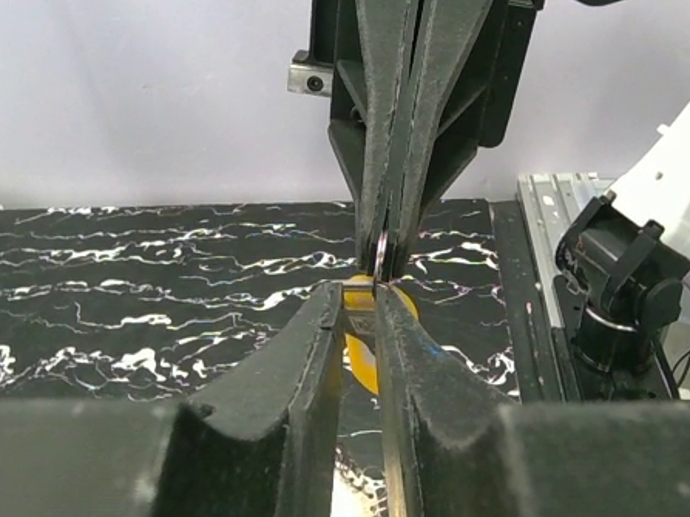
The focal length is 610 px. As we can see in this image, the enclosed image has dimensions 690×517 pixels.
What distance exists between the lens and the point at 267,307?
2.040ft

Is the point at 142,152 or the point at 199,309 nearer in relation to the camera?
the point at 199,309

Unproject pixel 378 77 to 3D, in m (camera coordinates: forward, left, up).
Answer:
(0.152, -0.009, 0.046)

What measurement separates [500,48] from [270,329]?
0.45 meters

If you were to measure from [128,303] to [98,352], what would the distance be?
68 mm

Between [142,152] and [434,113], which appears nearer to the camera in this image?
[434,113]

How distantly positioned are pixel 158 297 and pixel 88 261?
0.12m

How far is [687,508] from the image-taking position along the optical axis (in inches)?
1.19

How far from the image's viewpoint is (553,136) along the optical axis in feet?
2.36

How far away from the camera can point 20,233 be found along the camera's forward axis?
2.524 feet

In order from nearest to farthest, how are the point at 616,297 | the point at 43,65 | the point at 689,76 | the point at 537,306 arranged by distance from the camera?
1. the point at 616,297
2. the point at 537,306
3. the point at 689,76
4. the point at 43,65

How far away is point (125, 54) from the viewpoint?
689 millimetres

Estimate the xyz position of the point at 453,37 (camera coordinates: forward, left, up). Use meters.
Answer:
(0.151, -0.028, 0.056)

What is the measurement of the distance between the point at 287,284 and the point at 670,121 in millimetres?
484

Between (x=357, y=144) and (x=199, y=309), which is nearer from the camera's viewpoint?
(x=357, y=144)

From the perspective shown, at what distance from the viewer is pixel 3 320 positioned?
644mm

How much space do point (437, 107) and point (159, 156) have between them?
26.95 inches

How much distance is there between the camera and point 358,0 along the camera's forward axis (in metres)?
0.15

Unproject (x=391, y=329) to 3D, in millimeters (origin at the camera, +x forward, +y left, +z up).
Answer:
(112, -9, -13)

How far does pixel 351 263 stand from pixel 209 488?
0.61 metres

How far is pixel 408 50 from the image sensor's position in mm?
153

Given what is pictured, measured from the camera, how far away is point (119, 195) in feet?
2.71

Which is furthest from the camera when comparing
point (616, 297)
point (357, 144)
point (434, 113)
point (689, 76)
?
point (689, 76)
